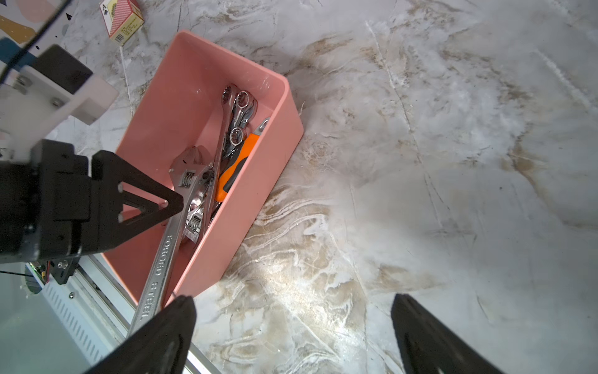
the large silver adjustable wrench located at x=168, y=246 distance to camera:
21.1 centimeters
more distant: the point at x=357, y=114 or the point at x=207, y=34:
The point at x=207, y=34
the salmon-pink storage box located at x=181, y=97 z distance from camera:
25.5 centimeters
